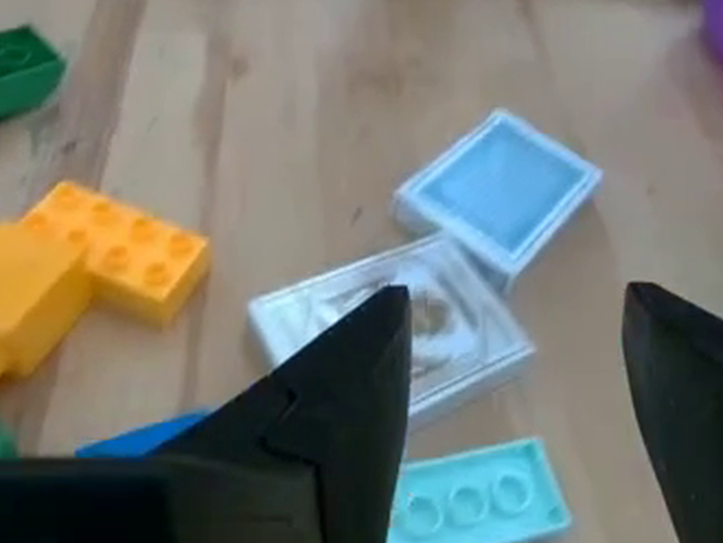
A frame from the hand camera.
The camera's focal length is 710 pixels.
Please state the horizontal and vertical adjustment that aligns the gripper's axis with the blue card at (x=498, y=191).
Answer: In the gripper frame, pointing the fingers straight at the blue card at (x=498, y=191) calls for a shift of 0.012 m right and 0.061 m down.
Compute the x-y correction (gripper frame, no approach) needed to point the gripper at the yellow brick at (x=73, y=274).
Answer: It's 0.139 m left and 0.057 m down in the gripper's frame.
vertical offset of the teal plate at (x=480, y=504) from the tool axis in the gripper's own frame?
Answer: The up/down move of the end effector in its own frame that lines it up with the teal plate at (x=480, y=504) is 0.125 m down.
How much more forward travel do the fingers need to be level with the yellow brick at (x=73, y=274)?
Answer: 0.120 m in the pointing direction.
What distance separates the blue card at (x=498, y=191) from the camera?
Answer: 0.329 m, roughly.
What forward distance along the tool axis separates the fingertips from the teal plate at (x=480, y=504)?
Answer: 0.087 m along the approach axis.
